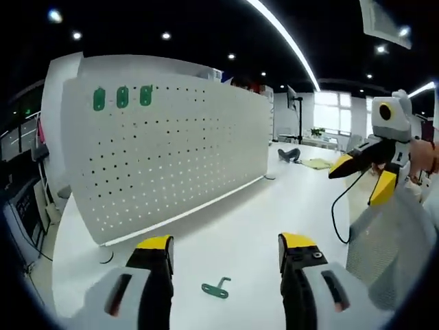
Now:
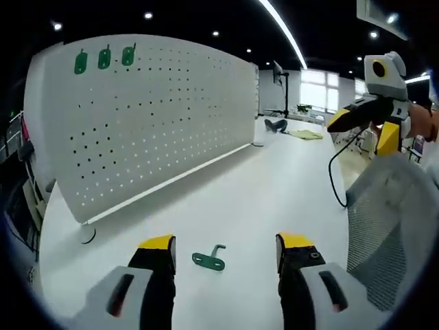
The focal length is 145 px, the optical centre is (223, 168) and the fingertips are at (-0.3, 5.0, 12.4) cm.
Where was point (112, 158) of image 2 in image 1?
[130, 191]
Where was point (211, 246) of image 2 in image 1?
[218, 278]
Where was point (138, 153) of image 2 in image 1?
[156, 189]
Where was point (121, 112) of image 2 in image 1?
[140, 152]
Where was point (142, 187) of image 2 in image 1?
[158, 219]
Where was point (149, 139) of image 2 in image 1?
[167, 177]
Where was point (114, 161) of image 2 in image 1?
[133, 195]
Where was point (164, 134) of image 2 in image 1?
[180, 172]
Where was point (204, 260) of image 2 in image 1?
[211, 290]
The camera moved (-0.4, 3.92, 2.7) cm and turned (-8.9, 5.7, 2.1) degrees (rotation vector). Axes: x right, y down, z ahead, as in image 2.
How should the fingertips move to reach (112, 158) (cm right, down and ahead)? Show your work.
In image 1: (130, 191)
Lens distortion: too large to triangulate
Depth ≈ 22.4 cm
Right of the camera ≈ -21.9 cm
Down from the camera ≈ -1.9 cm
From the fingertips = (right, down, depth) - fingertips = (-21.9, -1.9, 22.4) - (-0.3, 5.0, 12.4) = (-21.6, -6.9, 10.0) cm
Would the fingertips close on that exact spot? no
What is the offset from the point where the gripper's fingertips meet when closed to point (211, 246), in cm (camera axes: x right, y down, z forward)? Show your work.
In image 1: (218, 278)
Lens distortion: too large to triangulate
Depth ≈ 19.5 cm
Right of the camera ≈ -1.8 cm
Down from the camera ≈ 11.7 cm
From the fingertips = (right, down, depth) - fingertips = (-1.8, 11.7, 19.5) - (-0.3, 5.0, 12.4) = (-1.5, 6.7, 7.1) cm
Would the fingertips close on that exact spot? no
